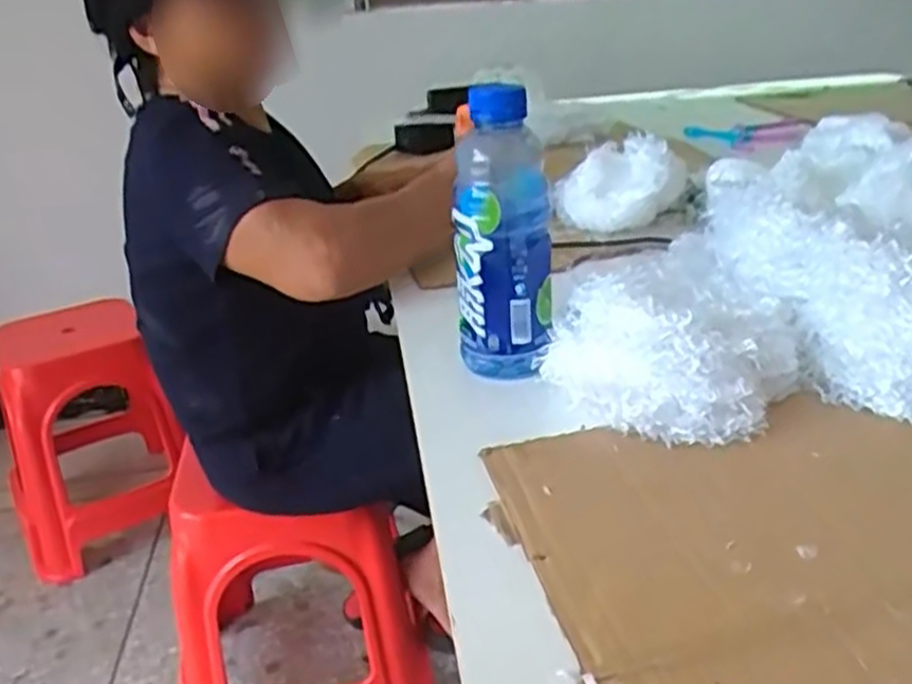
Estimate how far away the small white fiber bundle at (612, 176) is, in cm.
95.3
